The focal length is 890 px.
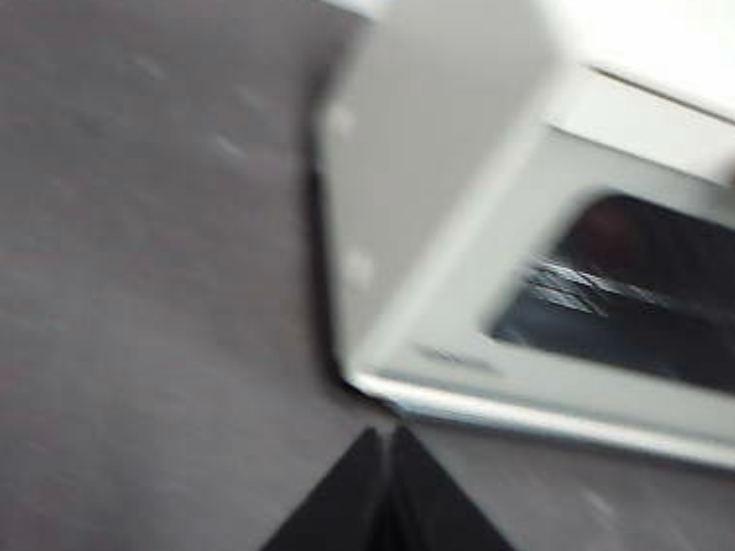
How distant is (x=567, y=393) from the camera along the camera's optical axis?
40.4 cm

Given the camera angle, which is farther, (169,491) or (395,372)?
(395,372)

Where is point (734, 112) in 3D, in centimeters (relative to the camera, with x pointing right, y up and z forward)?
(12.5, 5.6, 30.0)

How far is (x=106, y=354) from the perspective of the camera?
1.226 ft

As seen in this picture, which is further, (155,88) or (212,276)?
(155,88)

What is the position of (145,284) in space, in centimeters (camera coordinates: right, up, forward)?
(-10.2, -0.4, 41.2)

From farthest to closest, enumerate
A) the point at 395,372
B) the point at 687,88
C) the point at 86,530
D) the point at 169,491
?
the point at 395,372
the point at 169,491
the point at 86,530
the point at 687,88

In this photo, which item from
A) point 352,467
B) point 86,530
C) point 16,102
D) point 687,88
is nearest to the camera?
point 352,467

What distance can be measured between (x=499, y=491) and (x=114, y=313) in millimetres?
192

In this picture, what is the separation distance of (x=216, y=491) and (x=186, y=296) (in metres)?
0.104

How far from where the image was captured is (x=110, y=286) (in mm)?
402

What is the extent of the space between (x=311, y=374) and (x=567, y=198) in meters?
0.156

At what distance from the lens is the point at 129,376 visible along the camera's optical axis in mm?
371

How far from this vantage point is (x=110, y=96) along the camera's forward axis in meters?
0.505

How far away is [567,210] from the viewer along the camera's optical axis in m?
0.324

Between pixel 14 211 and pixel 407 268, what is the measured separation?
188 mm

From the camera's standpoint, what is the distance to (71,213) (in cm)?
42.4

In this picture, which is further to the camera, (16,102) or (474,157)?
(16,102)

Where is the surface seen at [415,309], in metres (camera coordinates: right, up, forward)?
(0.019, -0.014, 0.352)

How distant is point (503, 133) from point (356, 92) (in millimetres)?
177

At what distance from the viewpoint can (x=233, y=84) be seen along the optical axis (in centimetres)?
57.3

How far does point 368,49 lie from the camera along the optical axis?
0.470 meters

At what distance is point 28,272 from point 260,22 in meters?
0.331
